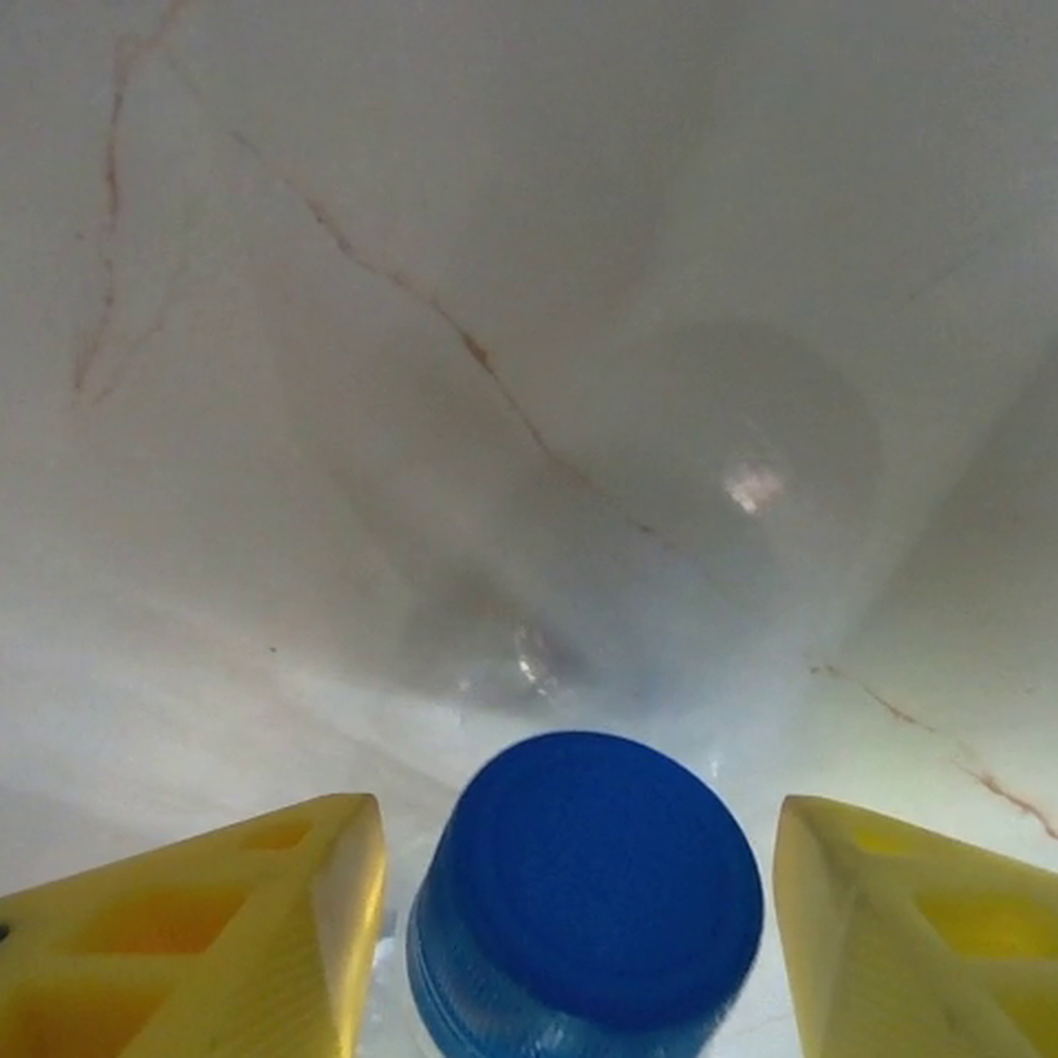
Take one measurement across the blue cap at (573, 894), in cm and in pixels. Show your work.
Physical span ≈ 2.9 cm
Edge pixels: (417, 894), (761, 894)
Span in pixels = 761 - 417 = 344 px
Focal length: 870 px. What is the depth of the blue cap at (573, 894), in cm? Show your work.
Depth = focal length · physical span / span in pixels = 870 · 2.9 / 344 = 7.3 cm
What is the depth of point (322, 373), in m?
0.081
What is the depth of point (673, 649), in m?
0.092
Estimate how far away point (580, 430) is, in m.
0.079
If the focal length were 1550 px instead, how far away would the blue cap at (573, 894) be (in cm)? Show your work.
Depth = focal length · physical span / span in pixels = 1550 · 2.9 / 344 = 13.1 cm
